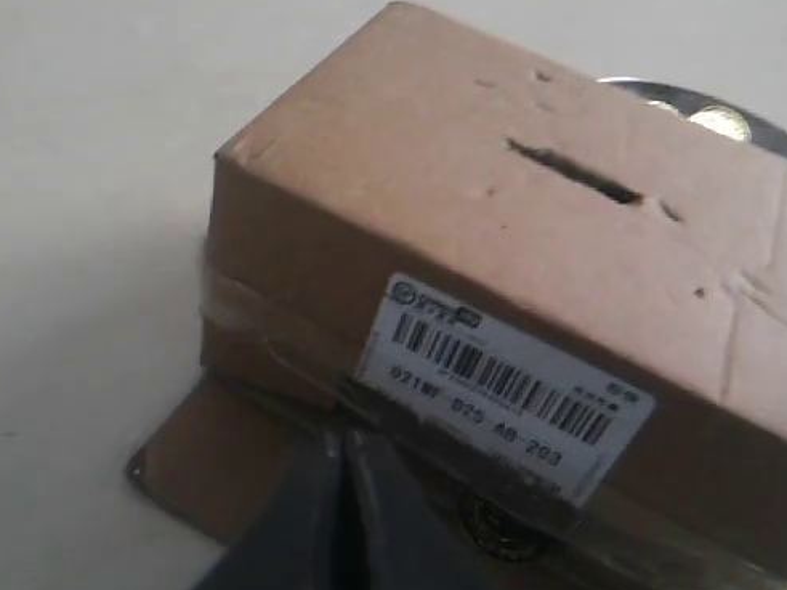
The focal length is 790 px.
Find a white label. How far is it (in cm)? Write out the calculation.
Location: (531, 404)
Edges: (372, 329), (620, 453)
Size in pixels = √((620 − 372)² + (453 − 329)²) = 277 px
Physical size ≈ 7.5 cm
Depth = focal length × physical size / size in pixels = 790 × 7.5 / 277 = 21.4 cm
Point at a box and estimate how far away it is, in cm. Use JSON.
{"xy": [592, 287], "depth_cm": 21.5}
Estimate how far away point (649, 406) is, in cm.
20.3
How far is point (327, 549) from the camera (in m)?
0.087
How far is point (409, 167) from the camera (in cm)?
23.5
